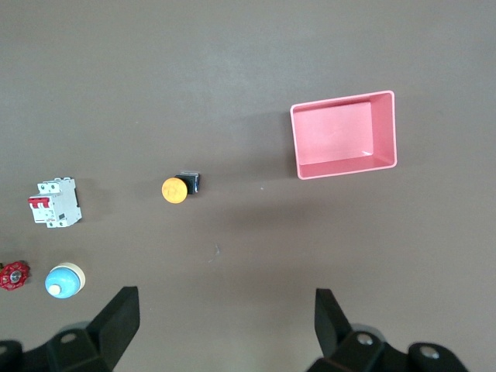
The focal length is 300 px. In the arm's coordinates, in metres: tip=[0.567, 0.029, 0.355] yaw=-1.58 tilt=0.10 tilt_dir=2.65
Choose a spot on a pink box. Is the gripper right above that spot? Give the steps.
Pink box: pixel (345, 135)
Spot straight below the gripper: (251, 179)
Gap right in the image ≈ 0.155 m
Gap up in the image ≈ 0.074 m
Image right, in the arm's axes = (cos(yaw), sin(yaw)) = (cos(-1.58), sin(-1.58)) = (-0.009, -1.000)
Image up, in the arm's axes = (-sin(yaw), cos(yaw)) = (1.000, -0.009)
Move = gap right · image right + gap up · image up = 0.155 · (-0.009, -1.000) + 0.074 · (1.000, -0.009) = (0.073, -0.156) m
New position = tip + move = (0.567, 0.029) + (0.073, -0.156) = (0.640, -0.127) m
Length of the move = √(0.073² + (-0.156)²) = 0.172 m
Lined up (within 0.02 m)? 0.172 ≥ 0.02, so no
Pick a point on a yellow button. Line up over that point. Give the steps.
Yellow button: pixel (174, 189)
Spot straight below the gripper: (251, 179)
Gap right in the image ≈ -0.109 m
Gap up in the image ≈ 0.000 m
Image right, in the arm's axes = (cos(yaw), sin(yaw)) = (cos(-1.58), sin(-1.58)) = (-0.009, -1.000)
Image up, in the arm's axes = (-sin(yaw), cos(yaw)) = (1.000, -0.009)
Move = gap right · image right + gap up · image up = -0.109 · (-0.009, -1.000) + 0.000 · (1.000, -0.009) = (0.001, 0.109) m
New position = tip + move = (0.567, 0.029) + (0.001, 0.109) = (0.568, 0.138) m
Length of the move = √(0.001² + 0.109²) = 0.109 m
Lined up before the move (within 0.02 m)? 0.109 ≥ 0.02, so no
